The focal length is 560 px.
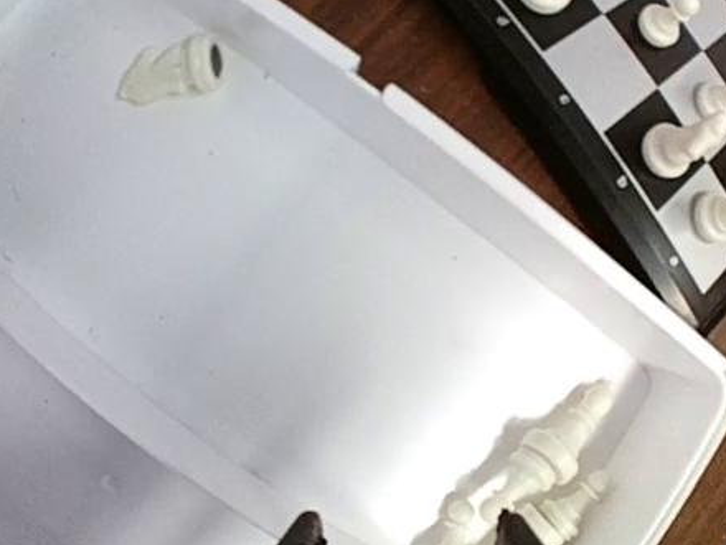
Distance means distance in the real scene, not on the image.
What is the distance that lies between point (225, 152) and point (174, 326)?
5.3 cm

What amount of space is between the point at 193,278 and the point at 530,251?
0.315ft

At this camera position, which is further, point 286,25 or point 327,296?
point 327,296

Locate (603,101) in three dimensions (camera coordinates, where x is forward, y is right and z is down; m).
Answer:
(0.160, 0.076, -0.055)

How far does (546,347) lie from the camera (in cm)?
16.6

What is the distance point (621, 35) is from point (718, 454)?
0.161 m

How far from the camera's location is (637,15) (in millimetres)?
164

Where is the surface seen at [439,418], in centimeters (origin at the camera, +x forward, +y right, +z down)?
(16.2, 2.3, 4.4)

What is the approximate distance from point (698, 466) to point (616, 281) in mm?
61

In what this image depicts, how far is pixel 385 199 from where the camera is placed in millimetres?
163

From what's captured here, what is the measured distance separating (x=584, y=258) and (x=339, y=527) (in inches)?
4.13

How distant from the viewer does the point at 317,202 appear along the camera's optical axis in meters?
0.161

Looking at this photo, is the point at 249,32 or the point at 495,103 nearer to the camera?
the point at 249,32

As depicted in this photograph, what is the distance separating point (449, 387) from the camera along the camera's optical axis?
0.163m

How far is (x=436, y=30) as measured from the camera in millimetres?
173

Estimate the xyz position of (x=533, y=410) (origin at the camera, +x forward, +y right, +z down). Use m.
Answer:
(0.165, 0.053, 0.044)

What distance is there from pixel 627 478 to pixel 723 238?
0.084 m

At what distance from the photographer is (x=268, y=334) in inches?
6.21

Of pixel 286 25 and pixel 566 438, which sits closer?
pixel 286 25

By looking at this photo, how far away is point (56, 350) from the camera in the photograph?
13.5 cm

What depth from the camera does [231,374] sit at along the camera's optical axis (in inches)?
6.14
